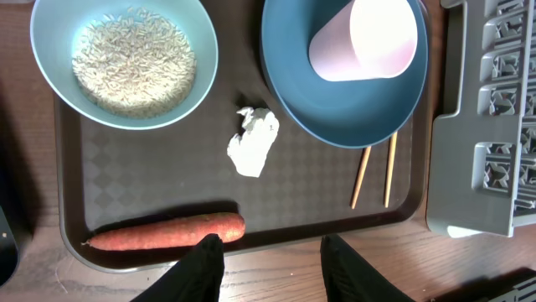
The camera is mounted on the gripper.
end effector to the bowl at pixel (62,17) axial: 14.1 centimetres
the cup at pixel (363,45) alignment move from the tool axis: Right: 7.8 centimetres and up: 5.2 centimetres
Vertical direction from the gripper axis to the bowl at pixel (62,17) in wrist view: Up
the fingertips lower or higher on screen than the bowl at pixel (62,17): Lower
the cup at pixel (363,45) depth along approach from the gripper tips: 16.8 centimetres
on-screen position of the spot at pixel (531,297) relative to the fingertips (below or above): Below
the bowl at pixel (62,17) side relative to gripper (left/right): Left
